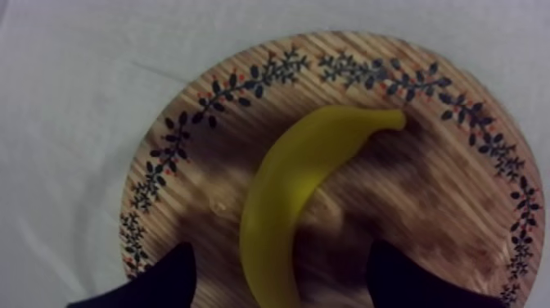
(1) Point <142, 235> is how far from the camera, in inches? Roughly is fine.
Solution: 10 inches from the camera.
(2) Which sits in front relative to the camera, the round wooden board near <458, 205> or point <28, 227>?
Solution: The round wooden board near <458, 205> is in front.
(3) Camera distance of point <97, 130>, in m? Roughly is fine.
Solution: Estimated at 0.25 metres.
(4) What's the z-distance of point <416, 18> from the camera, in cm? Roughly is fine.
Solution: The depth is 19 centimetres.
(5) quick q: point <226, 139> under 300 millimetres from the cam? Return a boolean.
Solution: True
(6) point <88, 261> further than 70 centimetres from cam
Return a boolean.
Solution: False
